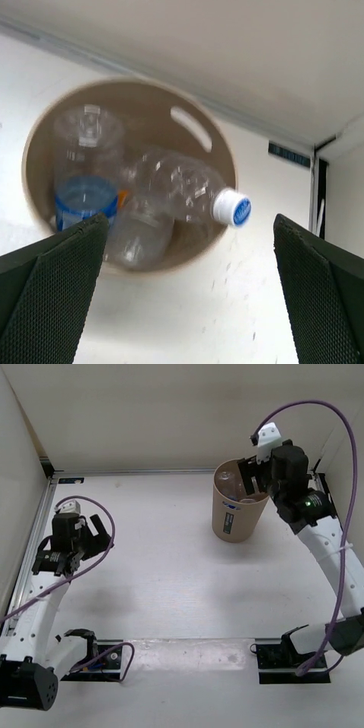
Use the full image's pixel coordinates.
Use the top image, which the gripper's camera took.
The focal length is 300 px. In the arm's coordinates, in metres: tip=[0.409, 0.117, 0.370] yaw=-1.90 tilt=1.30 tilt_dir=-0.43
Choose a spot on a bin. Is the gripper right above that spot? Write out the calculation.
Bin: at (147, 99)
Going straight down, the gripper lands at: (122, 279)
Gap right in the image ≈ -0.014 m (measured parallel to the ground, though from here the point appears right of the landing spot)
Gap up in the image ≈ 0.153 m
Image right, in the arm's axes = (cos(yaw), sin(yaw)) = (cos(-1.90), sin(-1.90)) = (-0.323, -0.946)
Image up, in the arm's axes = (-sin(yaw), cos(yaw)) = (0.946, -0.323)
Move = gap right × image right + gap up × image up = -0.014 × (-0.323, -0.946) + 0.153 × (0.946, -0.323) = (0.149, -0.036) m
Goal = tip + move = (0.409, 0.117) + (0.149, -0.036) = (0.558, 0.081) m
Distance to move = √(0.149² + (-0.036)²) = 0.153 m
Lined up (within 0.02 m)? 0.153 ≥ 0.02, so no
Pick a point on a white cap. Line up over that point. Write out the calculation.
White cap: at (231, 207)
Going straight down, the gripper lands at: (122, 279)
Gap right in the image ≈ 0.066 m
Gap up in the image ≈ 0.044 m
Image right, in the arm's axes = (cos(yaw), sin(yaw)) = (cos(-1.90), sin(-1.90)) = (-0.323, -0.946)
Image up, in the arm's axes = (-sin(yaw), cos(yaw)) = (0.946, -0.323)
Move = gap right × image right + gap up × image up = 0.066 × (-0.323, -0.946) + 0.044 × (0.946, -0.323) = (0.020, -0.077) m
Goal = tip + move = (0.409, 0.117) + (0.020, -0.077) = (0.429, 0.040) m
Distance to move = √(0.020² + (-0.077)²) = 0.080 m
Lined up before moving (within 0.02 m)? 0.080 ≥ 0.02, so no
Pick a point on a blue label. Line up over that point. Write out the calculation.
Blue label: at (86, 199)
Going straight down, the gripper lands at: (122, 279)
Gap right in the image ≈ -0.058 m
Gap up in the image ≈ 0.054 m
Image right, in the arm's axes = (cos(yaw), sin(yaw)) = (cos(-1.90), sin(-1.90)) = (-0.323, -0.946)
Image up, in the arm's axes = (-sin(yaw), cos(yaw)) = (0.946, -0.323)
Move = gap right × image right + gap up × image up = -0.058 × (-0.323, -0.946) + 0.054 × (0.946, -0.323) = (0.070, 0.037) m
Goal = tip + move = (0.409, 0.117) + (0.070, 0.037) = (0.479, 0.154) m
Distance to move = √(0.070² + 0.037²) = 0.079 m
Lined up before moving (within 0.02 m)? 0.079 ≥ 0.02, so no
